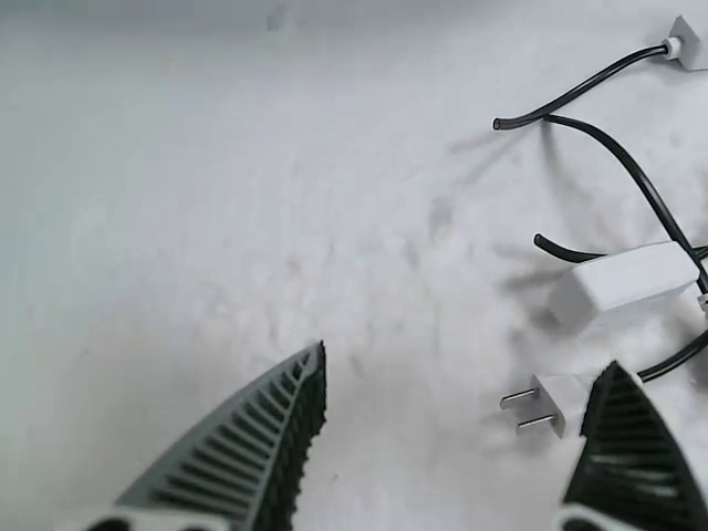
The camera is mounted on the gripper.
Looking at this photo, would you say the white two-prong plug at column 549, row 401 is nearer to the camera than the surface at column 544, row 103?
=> yes
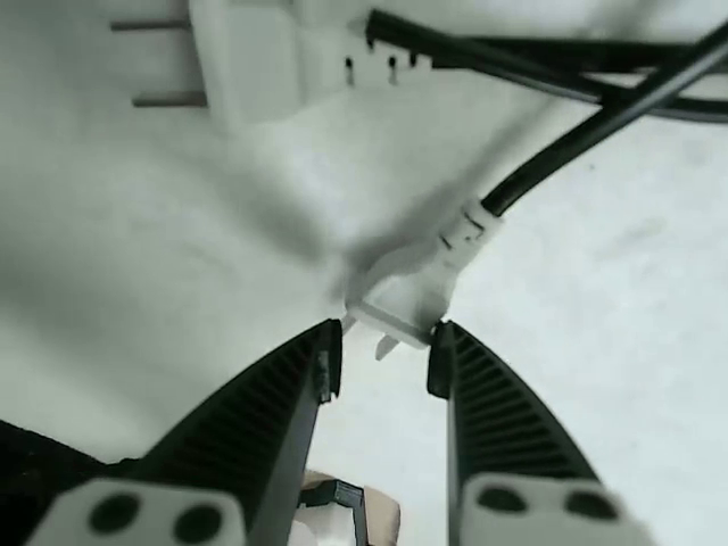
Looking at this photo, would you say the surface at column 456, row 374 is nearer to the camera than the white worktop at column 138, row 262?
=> yes
